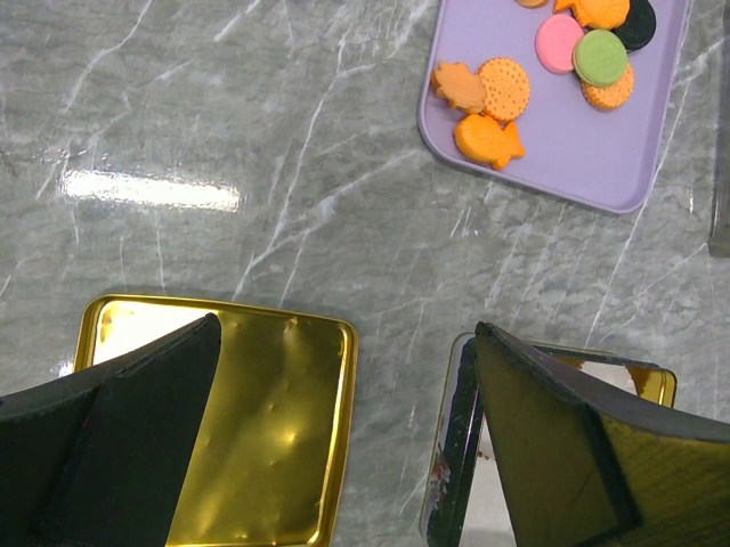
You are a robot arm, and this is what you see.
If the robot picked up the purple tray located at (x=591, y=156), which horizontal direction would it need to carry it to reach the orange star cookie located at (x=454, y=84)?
left
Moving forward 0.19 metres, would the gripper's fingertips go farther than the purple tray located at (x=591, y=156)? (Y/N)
N
